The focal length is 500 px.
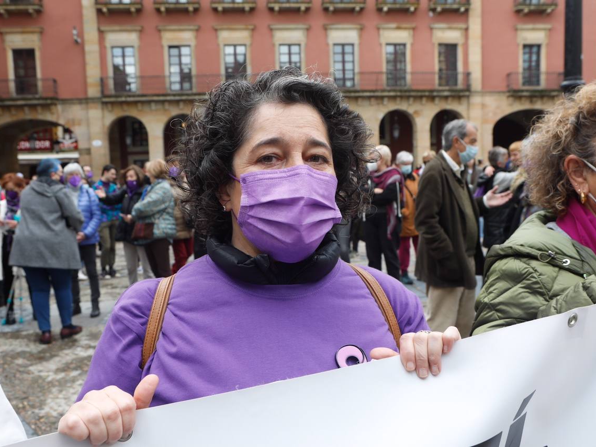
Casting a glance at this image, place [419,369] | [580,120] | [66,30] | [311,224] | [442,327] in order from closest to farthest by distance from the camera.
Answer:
[419,369] < [311,224] < [580,120] < [442,327] < [66,30]

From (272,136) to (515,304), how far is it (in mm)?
956

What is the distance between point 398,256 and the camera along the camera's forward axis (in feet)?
24.6

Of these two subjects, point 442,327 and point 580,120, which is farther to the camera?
point 442,327

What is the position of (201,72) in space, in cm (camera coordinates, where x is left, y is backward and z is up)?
(479, -2493, 751)

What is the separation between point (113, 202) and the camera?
26.0 ft

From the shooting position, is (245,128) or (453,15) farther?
(453,15)

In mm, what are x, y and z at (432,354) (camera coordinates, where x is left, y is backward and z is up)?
(-314, -1170, -305)

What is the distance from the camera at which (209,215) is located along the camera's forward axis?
159 centimetres

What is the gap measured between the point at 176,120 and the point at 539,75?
28021 mm

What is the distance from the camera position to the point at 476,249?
4064 millimetres

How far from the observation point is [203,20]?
24788 mm

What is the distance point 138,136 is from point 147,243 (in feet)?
80.9

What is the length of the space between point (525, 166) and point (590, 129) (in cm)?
38

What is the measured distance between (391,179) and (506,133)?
2675cm

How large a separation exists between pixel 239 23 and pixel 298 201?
84.3 feet

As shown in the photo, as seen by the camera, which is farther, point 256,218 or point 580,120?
point 580,120

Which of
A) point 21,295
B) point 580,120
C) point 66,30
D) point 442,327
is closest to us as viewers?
point 580,120

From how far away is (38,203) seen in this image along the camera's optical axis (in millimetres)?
5028

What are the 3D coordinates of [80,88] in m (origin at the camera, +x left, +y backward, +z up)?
(10.53, -24.27, 6.55)

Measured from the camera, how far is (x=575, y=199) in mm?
1852

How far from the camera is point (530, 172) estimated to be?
2049 mm

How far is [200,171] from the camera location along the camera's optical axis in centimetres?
154
